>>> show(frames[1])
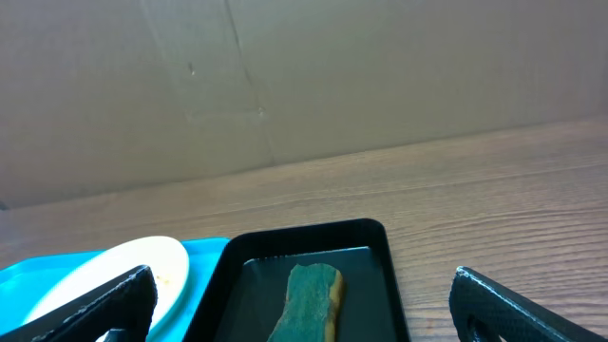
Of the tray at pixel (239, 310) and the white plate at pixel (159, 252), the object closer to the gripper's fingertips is the tray.
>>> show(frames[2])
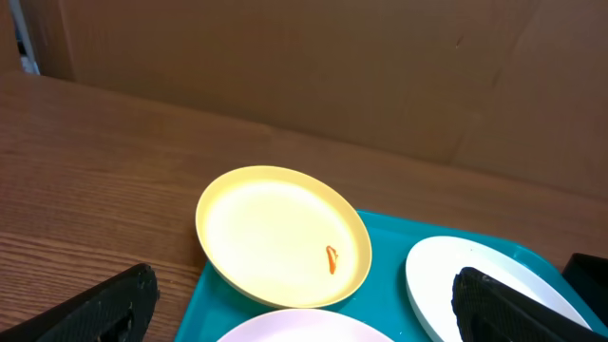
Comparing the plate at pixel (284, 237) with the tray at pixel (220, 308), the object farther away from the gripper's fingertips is the plate.
